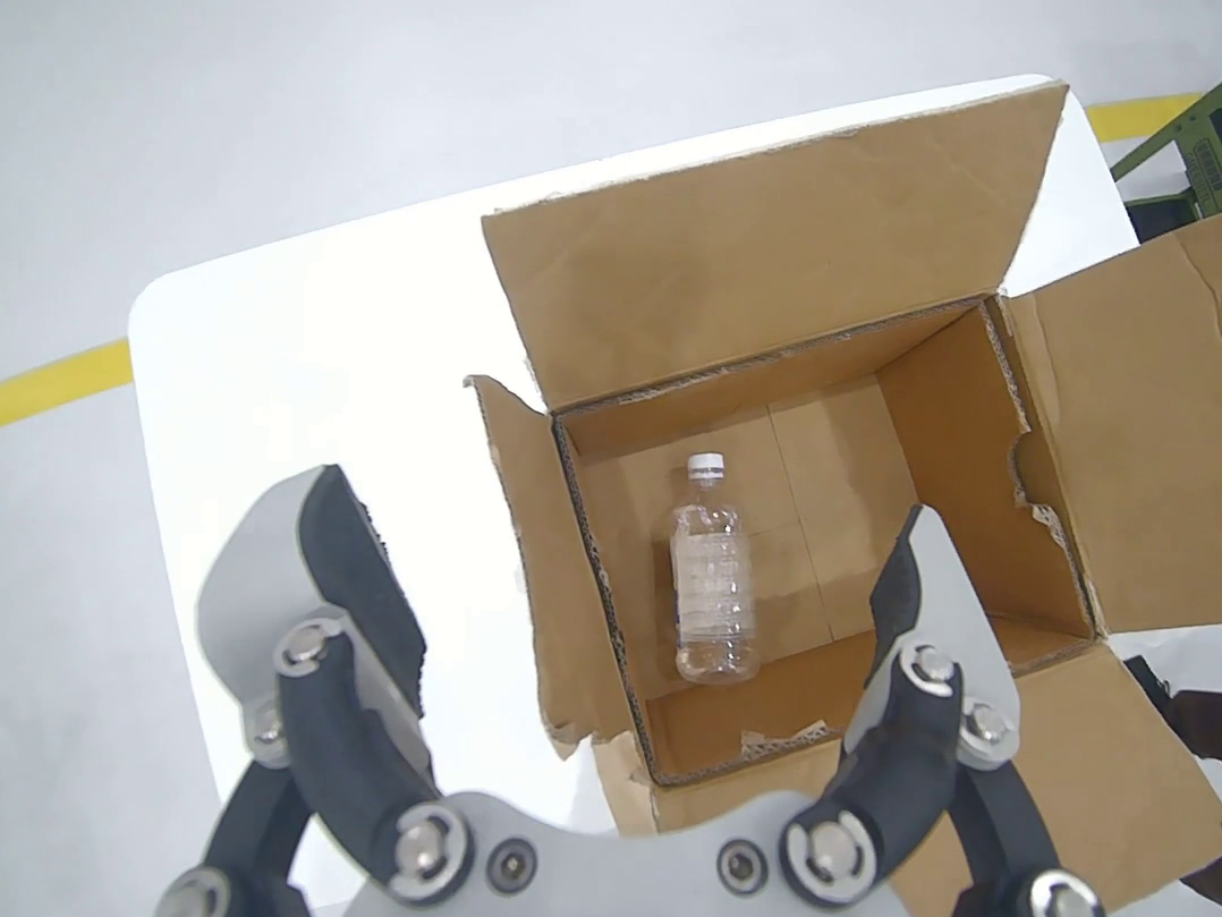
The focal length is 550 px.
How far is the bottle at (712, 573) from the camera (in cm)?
44.2
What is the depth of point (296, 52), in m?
1.191
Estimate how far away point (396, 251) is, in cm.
50.4
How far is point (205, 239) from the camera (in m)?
1.129
